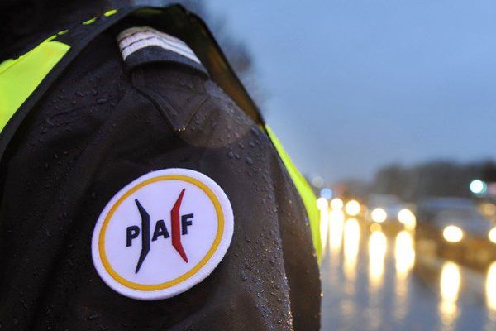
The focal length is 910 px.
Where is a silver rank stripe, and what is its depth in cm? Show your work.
Location: (152, 40)
Edges: (117, 36), (197, 58)
Size in pixels = sqrt((197 - 117)**2 + (58 - 36)**2) = 83 px
Physical size ~ 5.5 cm
Distance = focal length * physical size / size in pixels = 910 * 5.5 / 83 = 60.3 cm
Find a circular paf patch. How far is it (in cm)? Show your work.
Location: (163, 233)
Edges: (100, 275), (222, 192)
Size in pixels = sqrt((222 - 100)**2 + (275 - 192)**2) = 148 px
Physical size ~ 8.5 cm
Distance = focal length * physical size / size in pixels = 910 * 8.5 / 148 = 52.3 cm
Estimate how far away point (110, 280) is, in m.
0.515
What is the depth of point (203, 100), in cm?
57.1
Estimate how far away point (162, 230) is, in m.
0.523
